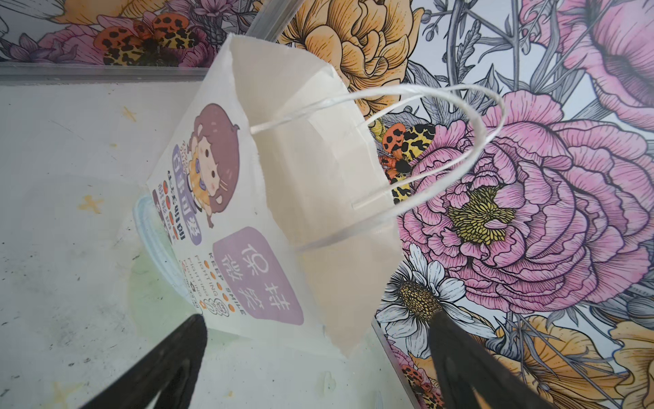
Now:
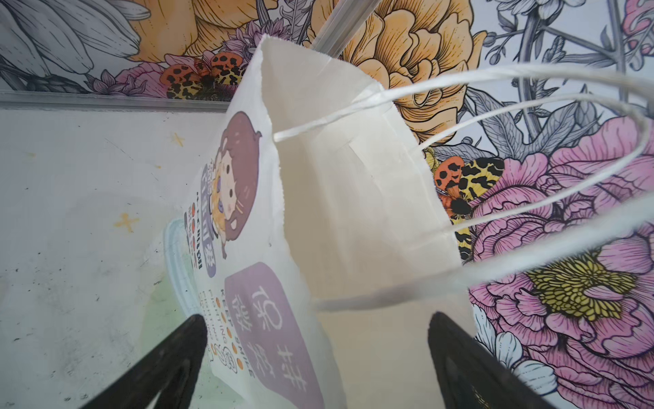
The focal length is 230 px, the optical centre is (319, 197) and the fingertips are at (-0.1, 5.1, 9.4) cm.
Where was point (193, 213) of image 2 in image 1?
[165, 190]
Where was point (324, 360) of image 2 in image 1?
[302, 286]
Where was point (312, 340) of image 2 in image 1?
[292, 274]
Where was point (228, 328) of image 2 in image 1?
[218, 283]
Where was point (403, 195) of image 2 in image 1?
[354, 164]
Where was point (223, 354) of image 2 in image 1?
[214, 305]
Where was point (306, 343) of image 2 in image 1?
[287, 277]
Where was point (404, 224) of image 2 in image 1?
[355, 186]
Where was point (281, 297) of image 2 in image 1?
[267, 249]
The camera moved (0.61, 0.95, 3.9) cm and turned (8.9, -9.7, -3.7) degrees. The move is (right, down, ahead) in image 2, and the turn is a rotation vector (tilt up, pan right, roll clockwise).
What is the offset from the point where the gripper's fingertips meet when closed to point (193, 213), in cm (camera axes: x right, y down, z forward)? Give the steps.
In image 1: (165, 190)
Lens distortion: small
Corrected for the turn = (165, 190) rotated by (-8.9, 9.7, 3.7) degrees = (215, 217)
Parallax in x = 215 − 193 = 22 px
Pixels from centre = 215 − 319 = -104 px
Depth = (focal length × move right − pixels from centre × move ahead) ÷ parallax = (230 × 0.61 − (-104) × 3.9) ÷ 22 = (140.3 − (-405.6)) ÷ 22 = 545.9 ÷ 22 = 24.8 cm
Right of the camera = (x − centre x) × depth ÷ focal length = (193 − 319) × 24.8 ÷ 230 = -13.6 cm
Down from the camera = (y − centre y) × depth ÷ focal length = (213 − 197) × 24.8 ÷ 230 = 1.7 cm
Offset = (right, down, depth) − fingertips = (-13.6, 1.7, 24.8) − (-0.1, 5.1, 9.4) = (-13.5, -3.4, 15.4) cm
Between the fingers? no
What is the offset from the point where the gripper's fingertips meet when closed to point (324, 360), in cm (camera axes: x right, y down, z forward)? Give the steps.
In image 1: (302, 286)
Lens distortion: small
Corrected for the turn = (302, 286) rotated by (-8.9, 9.7, 3.7) degrees = (334, 330)
Parallax in y = 330 − 360 = -30 px
Pixels from centre = 330 − 197 = 133 px
Depth = (focal length × move down − pixels from centre × move ahead) ÷ parallax = (230 × 0.95 − 133 × 3.9) ÷ (-30) = (218.5 − 518.7) ÷ (-30) = -300.2 ÷ (-30) = 10.0 cm
Right of the camera ≈ 0.2 cm
Down from the camera ≈ 6.6 cm
Offset = (right, down, depth) − fingertips = (0.2, 6.6, 10.0) − (-0.1, 5.1, 9.4) = (0.3, 1.5, 0.6) cm
Between the fingers? maybe
